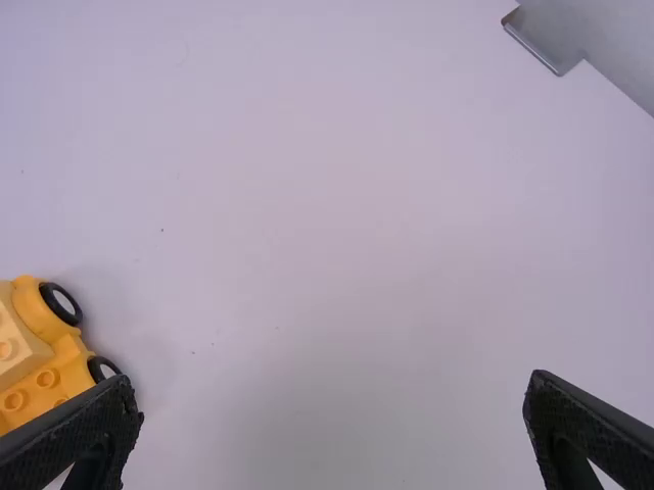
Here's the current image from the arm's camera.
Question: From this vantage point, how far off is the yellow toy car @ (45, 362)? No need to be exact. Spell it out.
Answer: one hundred eighty-six millimetres

